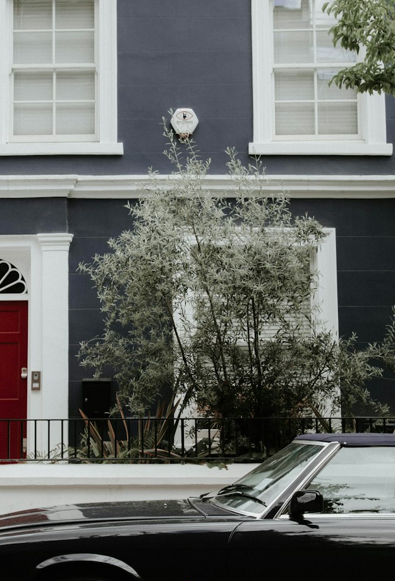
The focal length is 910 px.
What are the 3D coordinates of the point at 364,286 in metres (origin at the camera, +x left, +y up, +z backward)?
(-2.06, 0.06, -11.38)

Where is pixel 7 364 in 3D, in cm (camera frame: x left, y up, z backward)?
(236, -93, -1139)

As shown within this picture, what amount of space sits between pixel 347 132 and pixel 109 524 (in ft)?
24.8

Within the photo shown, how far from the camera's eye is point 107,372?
11.0 meters

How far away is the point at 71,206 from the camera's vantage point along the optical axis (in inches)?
444

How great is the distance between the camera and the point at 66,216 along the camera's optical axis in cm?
1115

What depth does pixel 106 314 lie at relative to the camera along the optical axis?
36.4 ft

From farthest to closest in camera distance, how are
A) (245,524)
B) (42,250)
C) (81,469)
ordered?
1. (42,250)
2. (81,469)
3. (245,524)

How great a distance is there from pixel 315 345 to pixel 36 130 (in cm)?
469

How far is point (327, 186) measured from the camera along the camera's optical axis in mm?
11347

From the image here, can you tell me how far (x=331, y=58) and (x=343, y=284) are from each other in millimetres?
2938

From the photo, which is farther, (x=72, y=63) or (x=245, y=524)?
(x=72, y=63)

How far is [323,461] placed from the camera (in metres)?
5.53

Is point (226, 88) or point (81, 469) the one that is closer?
point (81, 469)

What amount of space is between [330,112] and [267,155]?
3.59ft

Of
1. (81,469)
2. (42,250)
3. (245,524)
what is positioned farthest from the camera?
(42,250)

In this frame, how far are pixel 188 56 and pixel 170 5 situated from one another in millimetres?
715

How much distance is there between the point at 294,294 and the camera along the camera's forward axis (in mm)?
9103

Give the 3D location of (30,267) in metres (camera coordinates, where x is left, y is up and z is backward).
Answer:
(2.09, 0.29, -11.37)

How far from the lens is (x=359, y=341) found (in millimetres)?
11270

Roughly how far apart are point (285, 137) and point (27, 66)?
3.43 metres

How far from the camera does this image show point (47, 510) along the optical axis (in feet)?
20.0
